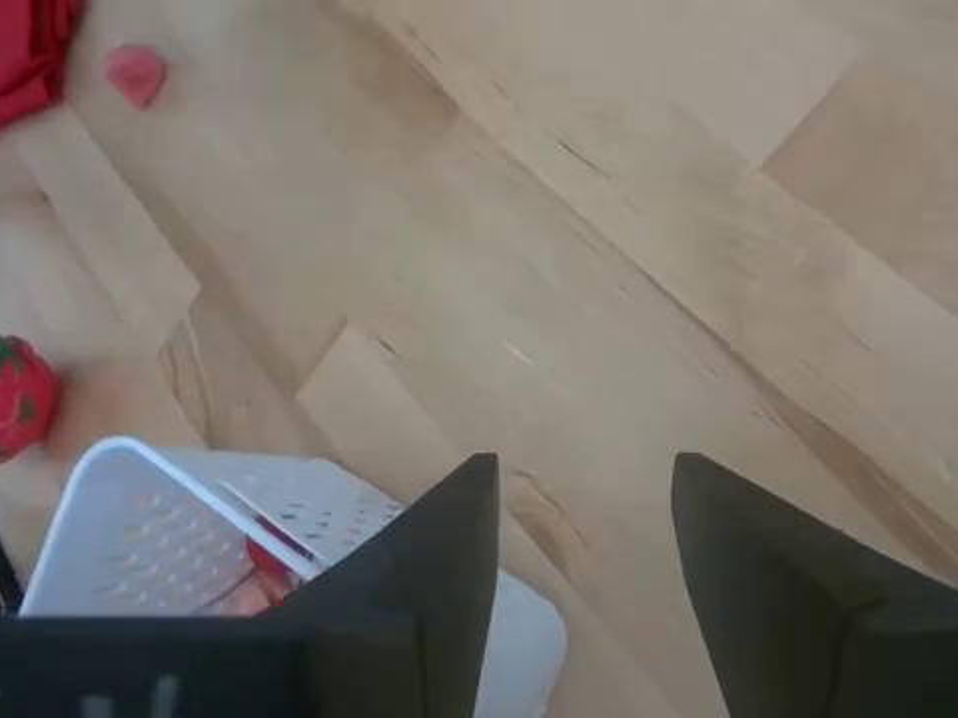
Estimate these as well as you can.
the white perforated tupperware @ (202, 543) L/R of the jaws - Left
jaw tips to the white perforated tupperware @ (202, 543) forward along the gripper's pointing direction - 4 inches
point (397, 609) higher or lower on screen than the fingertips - Lower
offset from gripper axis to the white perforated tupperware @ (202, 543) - Left 5 inches / down 4 inches
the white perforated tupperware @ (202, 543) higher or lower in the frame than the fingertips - Lower
